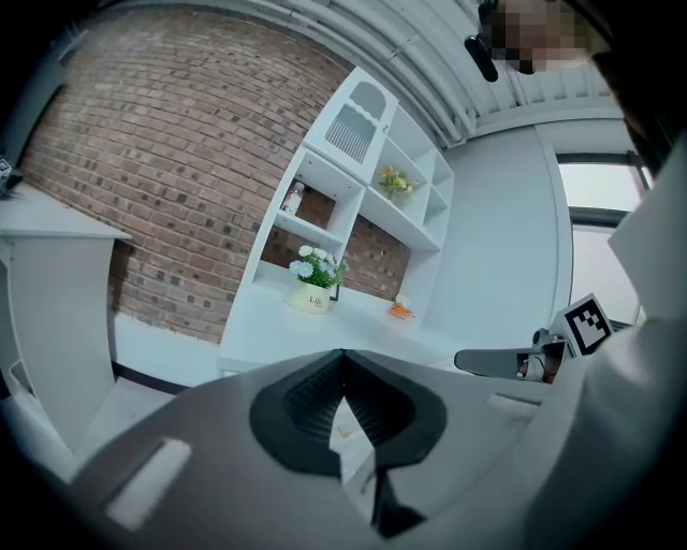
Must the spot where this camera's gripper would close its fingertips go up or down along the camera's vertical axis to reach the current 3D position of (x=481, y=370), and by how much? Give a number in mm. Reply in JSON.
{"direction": "down", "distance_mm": 63}

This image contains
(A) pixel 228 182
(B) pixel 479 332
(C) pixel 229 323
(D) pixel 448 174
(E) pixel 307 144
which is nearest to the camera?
(C) pixel 229 323

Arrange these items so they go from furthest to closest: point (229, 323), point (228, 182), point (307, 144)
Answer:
1. point (228, 182)
2. point (307, 144)
3. point (229, 323)

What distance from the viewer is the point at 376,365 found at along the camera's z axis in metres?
0.082

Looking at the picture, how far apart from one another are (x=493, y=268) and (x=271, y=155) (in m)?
1.559

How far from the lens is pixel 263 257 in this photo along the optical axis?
73.3 centimetres

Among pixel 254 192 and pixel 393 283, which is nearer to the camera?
pixel 254 192

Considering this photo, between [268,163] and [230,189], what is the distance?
22.9 cm

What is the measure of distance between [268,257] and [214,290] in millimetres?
308

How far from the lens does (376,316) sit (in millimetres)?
766

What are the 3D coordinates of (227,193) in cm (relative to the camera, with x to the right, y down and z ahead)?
(-53.2, -35.6, 60.8)

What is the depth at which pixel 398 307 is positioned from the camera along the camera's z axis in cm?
102.5

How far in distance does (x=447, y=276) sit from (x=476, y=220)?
537 millimetres

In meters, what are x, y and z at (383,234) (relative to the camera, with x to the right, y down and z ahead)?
(0.289, -0.263, 1.121)

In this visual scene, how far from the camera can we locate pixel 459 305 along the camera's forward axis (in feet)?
3.432

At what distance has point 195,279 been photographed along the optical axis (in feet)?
1.931

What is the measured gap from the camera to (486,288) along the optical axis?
921mm

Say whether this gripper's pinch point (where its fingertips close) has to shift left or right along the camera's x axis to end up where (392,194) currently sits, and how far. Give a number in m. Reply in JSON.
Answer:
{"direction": "right", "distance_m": 0.288}

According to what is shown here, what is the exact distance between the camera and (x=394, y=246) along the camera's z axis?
1197 millimetres

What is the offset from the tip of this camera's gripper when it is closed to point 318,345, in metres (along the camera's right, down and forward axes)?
(-0.050, 0.072, 0.148)

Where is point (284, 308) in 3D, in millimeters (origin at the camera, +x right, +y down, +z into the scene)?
(-145, 93, 385)

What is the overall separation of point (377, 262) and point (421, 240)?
334 mm

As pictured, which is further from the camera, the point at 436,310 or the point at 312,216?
the point at 436,310

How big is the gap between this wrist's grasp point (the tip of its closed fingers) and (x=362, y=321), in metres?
0.462

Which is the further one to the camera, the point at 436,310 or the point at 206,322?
the point at 436,310

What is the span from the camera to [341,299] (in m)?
0.899

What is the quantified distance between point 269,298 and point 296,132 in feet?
2.905
